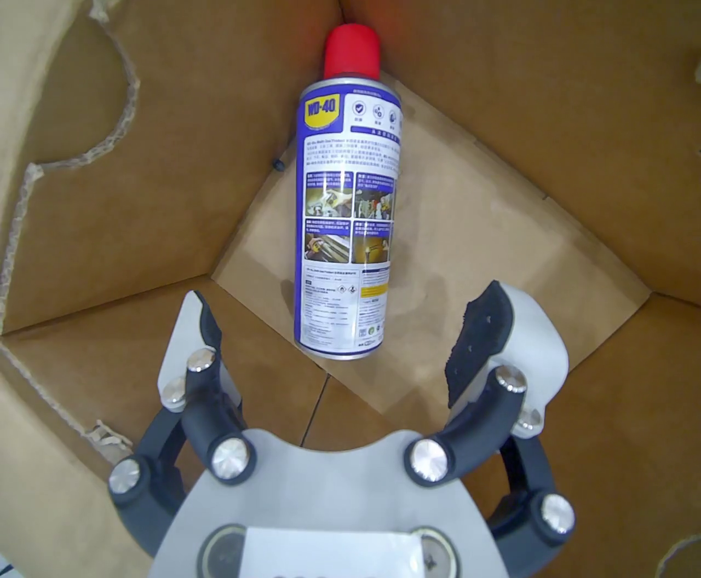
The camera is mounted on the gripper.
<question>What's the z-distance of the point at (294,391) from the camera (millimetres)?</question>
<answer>195 millimetres.</answer>
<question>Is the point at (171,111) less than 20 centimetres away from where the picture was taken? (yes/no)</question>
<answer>Yes.</answer>
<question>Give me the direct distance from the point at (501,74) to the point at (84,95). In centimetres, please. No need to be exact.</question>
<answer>16 centimetres.</answer>
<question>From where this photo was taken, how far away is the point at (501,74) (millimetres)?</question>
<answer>108 millimetres.</answer>
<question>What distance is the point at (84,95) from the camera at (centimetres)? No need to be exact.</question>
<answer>8 centimetres.</answer>
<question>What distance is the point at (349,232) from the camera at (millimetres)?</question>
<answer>143 millimetres.</answer>
